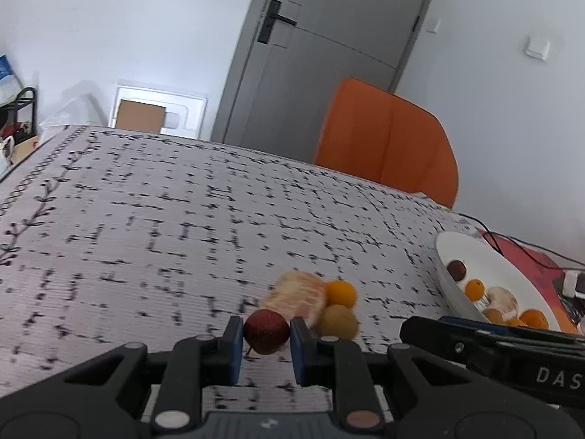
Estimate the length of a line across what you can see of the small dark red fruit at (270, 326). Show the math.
Physical span ≈ 1.9 cm
Edge pixels: (249, 345), (283, 316)
Apparent span = √((283 - 249)² + (345 - 316)²) = 45 px
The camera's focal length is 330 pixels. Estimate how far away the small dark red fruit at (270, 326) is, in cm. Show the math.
Depth = focal length · physical span / apparent span = 330 · 1.9 / 45 = 13.9 cm
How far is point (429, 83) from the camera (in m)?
1.298
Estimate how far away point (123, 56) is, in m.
1.267
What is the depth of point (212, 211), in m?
0.294
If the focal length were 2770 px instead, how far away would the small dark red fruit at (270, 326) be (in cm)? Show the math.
Depth = focal length · physical span / apparent span = 2770 · 1.9 / 45 = 117.0 cm
